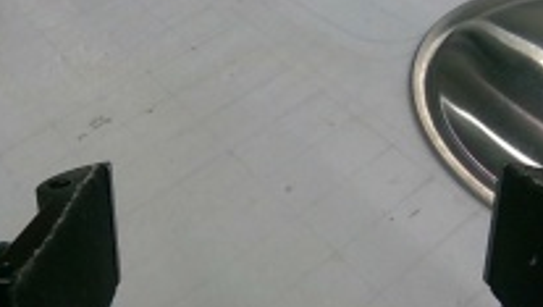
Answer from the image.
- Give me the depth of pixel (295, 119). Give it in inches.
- 9.0 inches.
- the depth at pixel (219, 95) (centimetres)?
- 23.7 centimetres.
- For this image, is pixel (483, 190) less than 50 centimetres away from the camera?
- Yes.
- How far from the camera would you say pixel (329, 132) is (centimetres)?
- 22.2 centimetres.
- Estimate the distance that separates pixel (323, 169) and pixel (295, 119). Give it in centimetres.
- 2.8 centimetres.
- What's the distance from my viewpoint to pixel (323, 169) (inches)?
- 8.3 inches.
